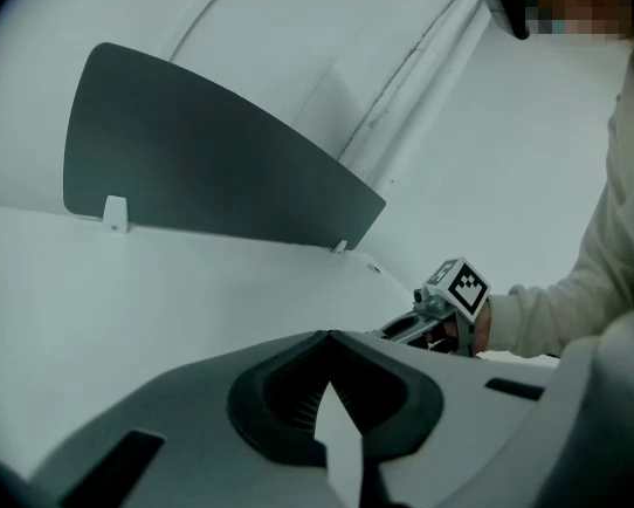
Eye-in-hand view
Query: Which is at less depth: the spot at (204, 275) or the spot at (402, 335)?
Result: The spot at (402, 335) is in front.
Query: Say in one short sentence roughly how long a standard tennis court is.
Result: A standard tennis court is about 23.8 metres (78 feet) long.
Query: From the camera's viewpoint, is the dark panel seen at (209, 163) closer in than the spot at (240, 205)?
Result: Yes.
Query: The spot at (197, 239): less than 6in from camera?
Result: No.
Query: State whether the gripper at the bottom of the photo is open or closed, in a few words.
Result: Closed, or very nearly so.
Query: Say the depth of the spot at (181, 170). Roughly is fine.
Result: The spot at (181, 170) sits about 9in away.
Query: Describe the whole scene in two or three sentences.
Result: A low, tilted view shows a dark grey panel held by small white clips along the edge of a white surface, with pale walls and a white pipe or column behind it. On the right, a person in a light long-sleeved top holds a device with a white cube carrying black-and-white square markers. The black jaws of a gripper are in the foreground at the bottom.
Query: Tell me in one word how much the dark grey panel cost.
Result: Unknown
